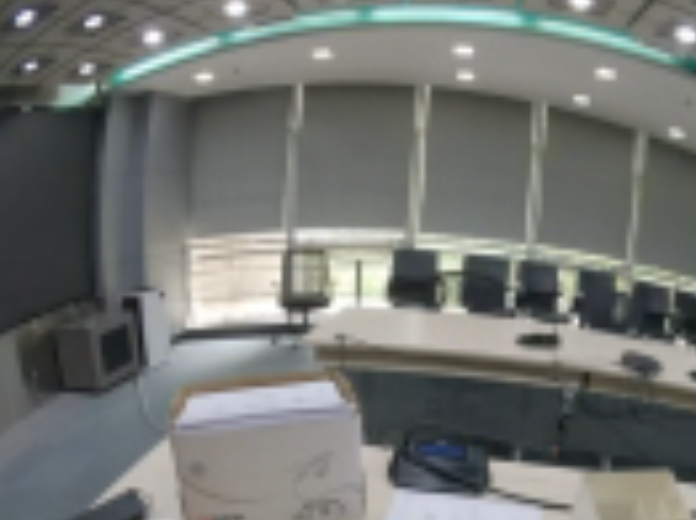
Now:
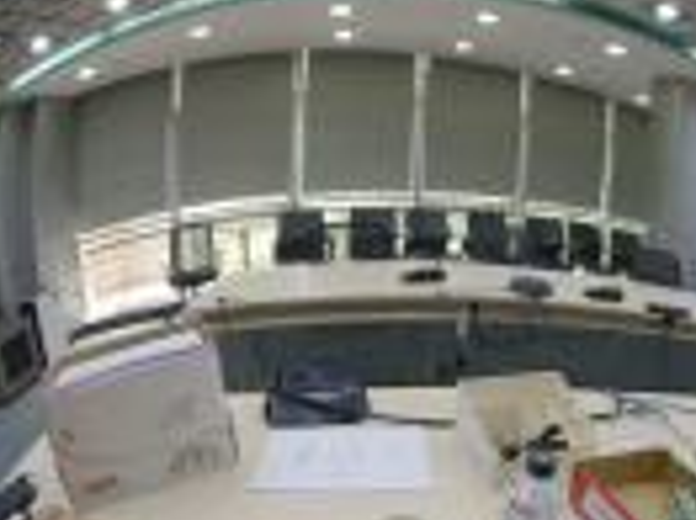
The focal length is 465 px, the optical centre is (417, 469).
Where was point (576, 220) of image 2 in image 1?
[682, 288]
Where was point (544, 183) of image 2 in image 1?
[653, 246]
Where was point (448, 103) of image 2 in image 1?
[565, 157]
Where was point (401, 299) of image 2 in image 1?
[516, 362]
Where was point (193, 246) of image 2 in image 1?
[306, 271]
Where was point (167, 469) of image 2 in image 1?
[293, 516]
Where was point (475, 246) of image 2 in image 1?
[585, 307]
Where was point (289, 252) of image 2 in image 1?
[401, 290]
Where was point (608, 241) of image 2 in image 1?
out of view
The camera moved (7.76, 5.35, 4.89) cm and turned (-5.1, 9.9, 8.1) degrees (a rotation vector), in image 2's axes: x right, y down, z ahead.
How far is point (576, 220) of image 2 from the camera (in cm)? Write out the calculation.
In image 1: (682, 288)
Lens distortion: too large to triangulate
Depth by eye ≈ 530.3 cm
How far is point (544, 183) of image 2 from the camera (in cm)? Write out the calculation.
In image 1: (653, 246)
Lens distortion: too large to triangulate
Depth by eye ≈ 491.5 cm
